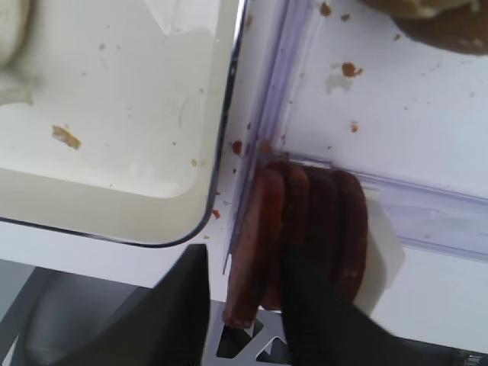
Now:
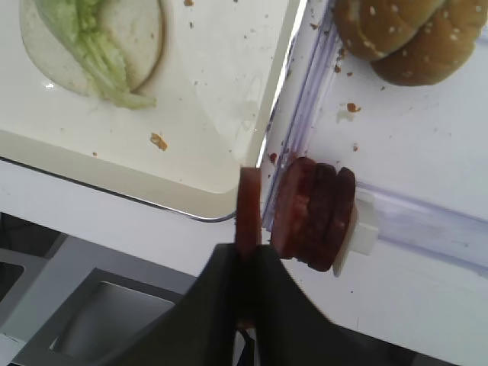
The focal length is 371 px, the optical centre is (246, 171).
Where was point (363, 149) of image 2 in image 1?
[365, 129]
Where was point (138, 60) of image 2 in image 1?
out of view
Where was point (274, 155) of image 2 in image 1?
[238, 143]
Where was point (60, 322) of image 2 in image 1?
[14, 324]
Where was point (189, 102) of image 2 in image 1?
[98, 77]
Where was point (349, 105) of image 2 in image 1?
[345, 67]
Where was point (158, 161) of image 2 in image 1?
[73, 163]
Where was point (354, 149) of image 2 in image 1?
[353, 130]
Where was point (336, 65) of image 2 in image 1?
[324, 4]
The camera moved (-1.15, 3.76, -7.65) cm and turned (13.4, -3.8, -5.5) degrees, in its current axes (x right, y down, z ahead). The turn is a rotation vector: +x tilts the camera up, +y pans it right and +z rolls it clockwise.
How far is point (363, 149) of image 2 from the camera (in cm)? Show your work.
In image 1: (365, 129)
Lens distortion: small
Corrected for the turn = (365, 129) rotated by (-13.4, 3.8, 5.5) degrees = (393, 229)
Shift in y = 229 − 149 = 80 px
Pixels from centre = 229 − 171 = 58 px
Depth = (focal length × move down − pixels from centre × move ahead) ÷ shift = (371 × 3.76 − 58 × (-7.65)) ÷ 80 = (1394.96 − (-443.7)) ÷ 80 = 1838.66 ÷ 80 = 23.0 cm
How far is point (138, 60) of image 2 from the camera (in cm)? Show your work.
In image 1: out of view, so can't triangulate
Depth by eye ≈ 22.3 cm
